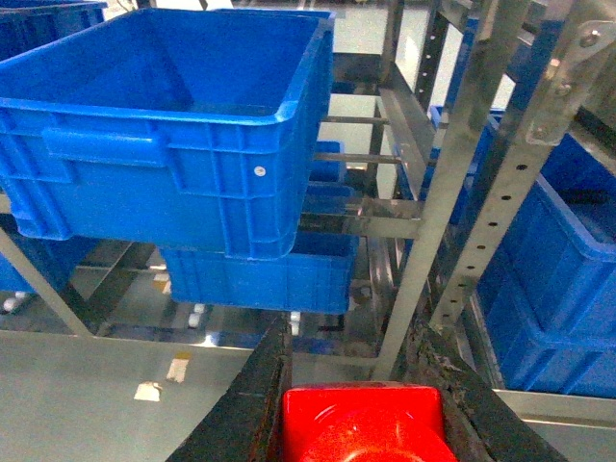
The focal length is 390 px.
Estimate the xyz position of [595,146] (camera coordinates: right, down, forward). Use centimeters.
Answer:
(30.1, -10.0, 41.1)

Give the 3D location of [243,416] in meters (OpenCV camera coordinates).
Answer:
(-0.012, 0.030, 0.065)

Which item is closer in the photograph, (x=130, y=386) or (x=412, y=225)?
(x=412, y=225)

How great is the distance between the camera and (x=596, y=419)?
2.326 ft

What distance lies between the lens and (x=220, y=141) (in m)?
0.331

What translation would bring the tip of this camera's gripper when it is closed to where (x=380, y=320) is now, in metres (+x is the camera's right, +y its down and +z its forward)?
(0.145, 0.166, 0.793)

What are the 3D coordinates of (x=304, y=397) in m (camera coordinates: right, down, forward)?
(-0.002, 0.031, 0.076)

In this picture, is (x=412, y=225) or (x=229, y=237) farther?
(x=412, y=225)

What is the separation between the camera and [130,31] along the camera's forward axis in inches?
24.08

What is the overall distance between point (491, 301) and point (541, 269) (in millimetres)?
191

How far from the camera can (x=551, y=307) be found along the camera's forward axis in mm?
564

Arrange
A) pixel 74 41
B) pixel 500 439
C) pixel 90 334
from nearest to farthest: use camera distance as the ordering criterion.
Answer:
pixel 500 439
pixel 74 41
pixel 90 334

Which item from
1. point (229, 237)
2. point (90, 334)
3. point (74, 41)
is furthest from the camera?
point (90, 334)

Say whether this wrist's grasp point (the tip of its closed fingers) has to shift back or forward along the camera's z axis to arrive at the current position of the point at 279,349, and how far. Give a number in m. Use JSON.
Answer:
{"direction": "back", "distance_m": 0.022}

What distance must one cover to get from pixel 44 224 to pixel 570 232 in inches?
25.44

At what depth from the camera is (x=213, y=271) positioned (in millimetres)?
839

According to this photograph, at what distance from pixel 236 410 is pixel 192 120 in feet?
0.962

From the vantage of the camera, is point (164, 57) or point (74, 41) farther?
point (164, 57)

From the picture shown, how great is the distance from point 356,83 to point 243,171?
866mm

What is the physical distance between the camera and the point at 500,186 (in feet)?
1.693

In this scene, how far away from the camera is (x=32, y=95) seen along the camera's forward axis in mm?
434

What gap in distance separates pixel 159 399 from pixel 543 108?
1.027m

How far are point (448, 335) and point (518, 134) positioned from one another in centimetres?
45.0

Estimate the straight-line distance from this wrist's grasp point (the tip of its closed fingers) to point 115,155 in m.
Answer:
0.311

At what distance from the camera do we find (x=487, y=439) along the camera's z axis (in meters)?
0.063

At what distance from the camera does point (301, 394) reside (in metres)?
0.077

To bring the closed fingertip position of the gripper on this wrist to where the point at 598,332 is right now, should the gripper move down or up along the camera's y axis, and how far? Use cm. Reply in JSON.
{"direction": "down", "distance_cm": 11.3}
